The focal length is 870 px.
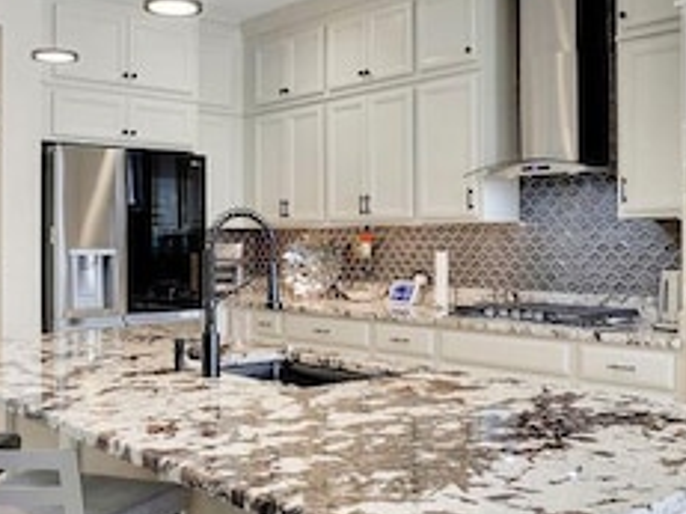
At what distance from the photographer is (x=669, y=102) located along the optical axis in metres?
3.42

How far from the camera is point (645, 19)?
3.49m

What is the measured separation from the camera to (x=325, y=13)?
16.6 ft

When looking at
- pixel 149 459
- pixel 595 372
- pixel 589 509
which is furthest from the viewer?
pixel 595 372

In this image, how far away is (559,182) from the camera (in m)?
4.31

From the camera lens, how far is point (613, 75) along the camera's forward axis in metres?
3.93

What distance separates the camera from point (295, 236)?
19.2 feet

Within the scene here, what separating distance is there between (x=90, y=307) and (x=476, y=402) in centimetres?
328

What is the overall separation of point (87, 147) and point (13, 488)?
11.4ft

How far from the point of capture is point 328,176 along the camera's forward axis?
16.6 feet

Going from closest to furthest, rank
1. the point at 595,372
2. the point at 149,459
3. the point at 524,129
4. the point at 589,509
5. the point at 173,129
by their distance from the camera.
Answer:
the point at 589,509
the point at 149,459
the point at 595,372
the point at 524,129
the point at 173,129

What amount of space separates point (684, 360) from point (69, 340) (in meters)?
2.15

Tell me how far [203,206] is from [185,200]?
18cm

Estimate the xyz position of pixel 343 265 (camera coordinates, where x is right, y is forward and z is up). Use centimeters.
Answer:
(1, 561, -6)

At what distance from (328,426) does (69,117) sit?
3.55 m

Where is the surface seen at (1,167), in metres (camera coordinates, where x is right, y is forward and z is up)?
(-1.71, 4.46, 0.45)

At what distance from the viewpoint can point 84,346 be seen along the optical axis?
276cm

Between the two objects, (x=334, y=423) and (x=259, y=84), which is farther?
(x=259, y=84)

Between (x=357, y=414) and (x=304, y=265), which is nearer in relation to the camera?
(x=357, y=414)

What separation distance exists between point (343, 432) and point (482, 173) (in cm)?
288

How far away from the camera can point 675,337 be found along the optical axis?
3164 mm

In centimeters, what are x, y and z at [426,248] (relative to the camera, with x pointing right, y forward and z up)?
(50, 507, 5)
